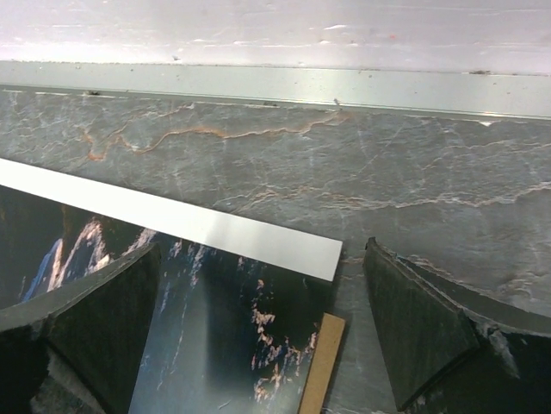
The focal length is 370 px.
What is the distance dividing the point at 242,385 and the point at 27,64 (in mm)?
263

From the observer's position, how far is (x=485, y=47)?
0.153 m

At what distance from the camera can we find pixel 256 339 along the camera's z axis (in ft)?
0.523

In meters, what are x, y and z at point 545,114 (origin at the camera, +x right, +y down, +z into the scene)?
(0.106, -0.036, 0.149)

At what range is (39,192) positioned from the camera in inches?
8.72

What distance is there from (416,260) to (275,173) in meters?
0.073

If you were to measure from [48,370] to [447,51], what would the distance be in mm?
176

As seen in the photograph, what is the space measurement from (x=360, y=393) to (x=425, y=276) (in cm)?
6.6

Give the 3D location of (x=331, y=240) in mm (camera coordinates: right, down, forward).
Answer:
(24, 14, 161)

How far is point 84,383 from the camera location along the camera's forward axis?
8.5 centimetres

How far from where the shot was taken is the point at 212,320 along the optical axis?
0.551 ft

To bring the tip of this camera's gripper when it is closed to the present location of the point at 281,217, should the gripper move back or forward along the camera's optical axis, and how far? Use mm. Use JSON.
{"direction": "forward", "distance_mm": 22}

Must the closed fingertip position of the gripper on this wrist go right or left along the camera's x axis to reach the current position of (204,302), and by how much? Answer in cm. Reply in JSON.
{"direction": "left", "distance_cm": 2.7}

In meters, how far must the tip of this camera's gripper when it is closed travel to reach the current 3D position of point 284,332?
0.037

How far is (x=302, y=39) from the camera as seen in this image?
17.7cm

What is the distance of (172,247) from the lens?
0.183 metres

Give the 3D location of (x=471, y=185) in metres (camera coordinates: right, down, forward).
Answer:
(0.078, -0.009, 0.150)

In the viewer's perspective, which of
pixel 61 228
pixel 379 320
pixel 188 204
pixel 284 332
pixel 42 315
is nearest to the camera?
pixel 42 315

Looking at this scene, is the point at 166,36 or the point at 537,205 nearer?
the point at 537,205

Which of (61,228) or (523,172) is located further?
(61,228)

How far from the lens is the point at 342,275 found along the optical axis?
15.6 centimetres

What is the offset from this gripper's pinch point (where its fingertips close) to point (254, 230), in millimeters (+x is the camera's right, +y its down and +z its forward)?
(-4, -6, 23)

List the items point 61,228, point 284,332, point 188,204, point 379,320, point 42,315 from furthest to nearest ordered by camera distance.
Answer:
point 61,228
point 188,204
point 284,332
point 379,320
point 42,315

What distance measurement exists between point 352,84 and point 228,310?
119 millimetres

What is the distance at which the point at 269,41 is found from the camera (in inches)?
7.24

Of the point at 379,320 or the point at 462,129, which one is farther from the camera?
the point at 462,129
